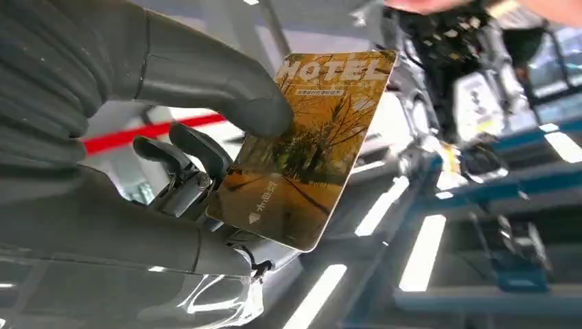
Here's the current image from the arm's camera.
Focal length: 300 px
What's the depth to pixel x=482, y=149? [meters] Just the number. 1.826
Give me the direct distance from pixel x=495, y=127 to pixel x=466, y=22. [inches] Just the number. 25.1
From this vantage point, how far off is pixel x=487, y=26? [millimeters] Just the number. 1708
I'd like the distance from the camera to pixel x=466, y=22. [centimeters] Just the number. 170.9
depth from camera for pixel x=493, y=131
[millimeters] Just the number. 1677
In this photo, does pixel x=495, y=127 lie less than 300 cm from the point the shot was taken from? yes
